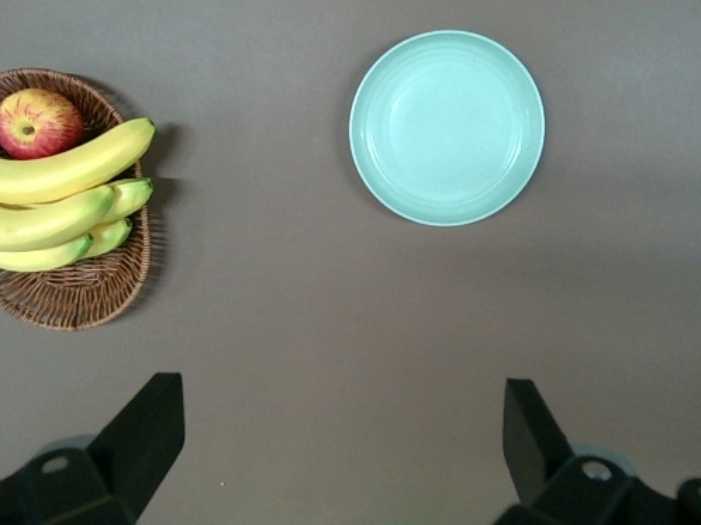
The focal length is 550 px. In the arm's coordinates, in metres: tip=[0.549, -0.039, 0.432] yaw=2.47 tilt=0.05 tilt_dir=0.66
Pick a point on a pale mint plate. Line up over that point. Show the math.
Pale mint plate: pixel (445, 128)
Where the gripper would land: (374, 204)
Error right in the picture ≈ 0.076 m
Error up in the picture ≈ 0.080 m
Picture right, in the arm's axes = (cos(yaw), sin(yaw)) = (cos(2.47), sin(2.47)) = (-0.783, 0.622)
Picture up, in the arm's axes = (-sin(yaw), cos(yaw)) = (-0.622, -0.783)
Move = error right × picture right + error up × picture up = 0.076 × (-0.783, 0.622) + 0.080 × (-0.622, -0.783) = (-0.109, -0.015) m
Goal = tip + move = (0.549, -0.039) + (-0.109, -0.015) = (0.440, -0.054) m
Length of the move = √((-0.109)² + (-0.015)²) = 0.110 m
Lined up before the move (within 0.02 m)? 0.110 ≥ 0.02, so no
